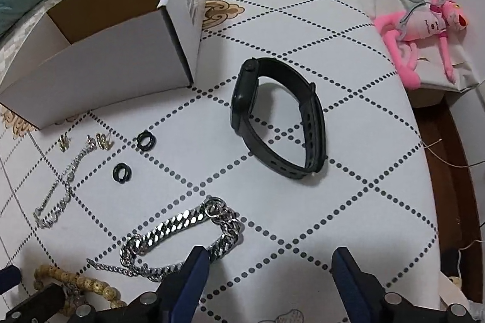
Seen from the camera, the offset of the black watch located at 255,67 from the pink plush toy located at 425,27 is 43.3 cm left, 37.7 cm down and 31.3 cm back.
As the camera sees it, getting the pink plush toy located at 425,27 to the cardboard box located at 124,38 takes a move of 50.6 cm left, 35.9 cm down and 33.8 cm back.
